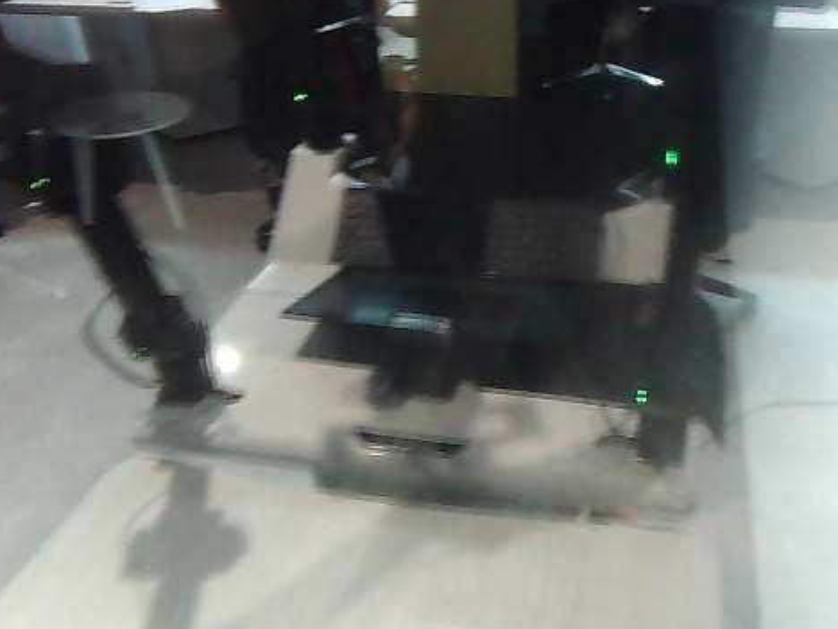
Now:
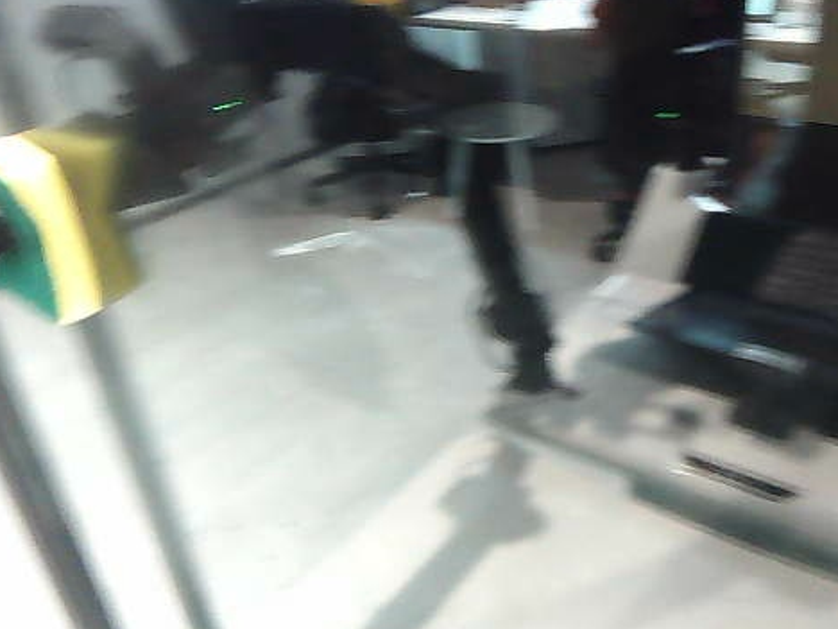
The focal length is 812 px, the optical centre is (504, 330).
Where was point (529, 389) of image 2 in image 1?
[183, 401]
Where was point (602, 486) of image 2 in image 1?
[284, 483]
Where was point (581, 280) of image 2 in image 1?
[239, 275]
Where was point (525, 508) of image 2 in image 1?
[201, 526]
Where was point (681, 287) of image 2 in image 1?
[335, 268]
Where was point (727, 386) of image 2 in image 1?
[392, 357]
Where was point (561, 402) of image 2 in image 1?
[223, 407]
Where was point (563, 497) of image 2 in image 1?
[241, 505]
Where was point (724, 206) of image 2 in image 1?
[365, 183]
